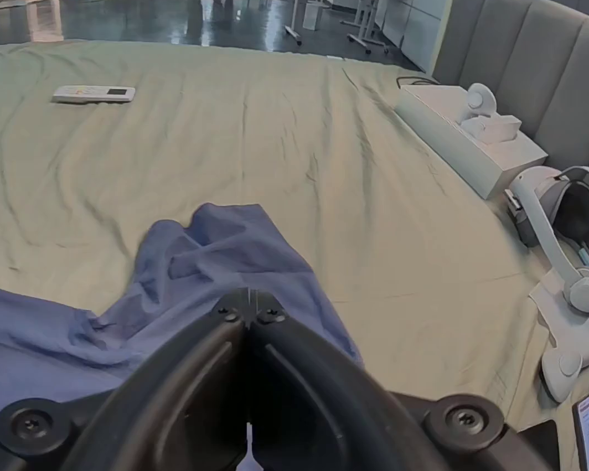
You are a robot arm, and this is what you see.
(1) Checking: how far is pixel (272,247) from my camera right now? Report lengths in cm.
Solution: 31.5 cm
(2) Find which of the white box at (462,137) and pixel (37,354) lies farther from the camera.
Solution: the white box at (462,137)
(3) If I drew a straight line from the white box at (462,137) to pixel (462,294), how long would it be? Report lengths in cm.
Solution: 28.8 cm
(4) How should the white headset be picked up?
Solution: Lift it gently by its rigid frame, without pressing on the lenses or pulling the strap.
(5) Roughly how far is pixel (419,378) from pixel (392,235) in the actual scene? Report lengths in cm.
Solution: 17.3 cm
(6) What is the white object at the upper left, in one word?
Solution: Remote
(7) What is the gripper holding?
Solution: Nothing clearly visible; its jaws look closed.
